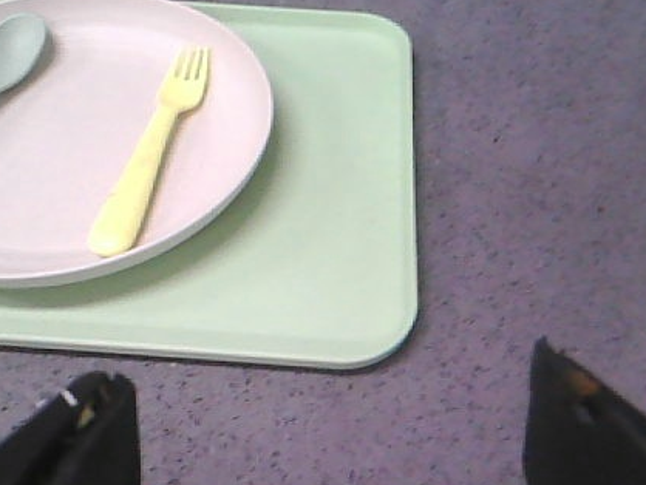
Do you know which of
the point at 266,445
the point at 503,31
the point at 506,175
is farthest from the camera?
the point at 503,31

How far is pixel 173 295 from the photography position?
35.7cm

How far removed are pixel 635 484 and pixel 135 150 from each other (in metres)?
0.359

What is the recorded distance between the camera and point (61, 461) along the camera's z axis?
0.290 ft

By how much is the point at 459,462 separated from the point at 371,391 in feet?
0.151

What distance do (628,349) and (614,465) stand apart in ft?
0.924

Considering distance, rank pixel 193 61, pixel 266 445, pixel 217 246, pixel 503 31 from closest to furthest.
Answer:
pixel 266 445
pixel 217 246
pixel 193 61
pixel 503 31

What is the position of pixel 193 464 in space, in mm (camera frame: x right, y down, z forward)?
(-52, 89, 310)

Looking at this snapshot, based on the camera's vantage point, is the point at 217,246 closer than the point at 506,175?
Yes

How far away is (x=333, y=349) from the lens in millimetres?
339

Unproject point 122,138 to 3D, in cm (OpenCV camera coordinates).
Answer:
(-11.2, -5.8, 42.1)

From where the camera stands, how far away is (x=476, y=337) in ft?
1.148

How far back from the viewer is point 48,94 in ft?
1.453

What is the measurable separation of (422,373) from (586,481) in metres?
0.245

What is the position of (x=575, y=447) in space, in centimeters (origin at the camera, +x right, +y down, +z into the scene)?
(3.2, 2.6, 9.7)

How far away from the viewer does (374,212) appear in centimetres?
39.2

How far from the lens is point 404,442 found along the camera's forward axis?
0.317 m

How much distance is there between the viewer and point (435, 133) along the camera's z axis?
434 mm

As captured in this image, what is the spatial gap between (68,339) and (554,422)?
0.893 feet

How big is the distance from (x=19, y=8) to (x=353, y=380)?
30.9 cm

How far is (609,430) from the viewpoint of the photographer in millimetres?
90

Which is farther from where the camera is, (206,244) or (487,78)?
(487,78)

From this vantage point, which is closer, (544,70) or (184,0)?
(544,70)
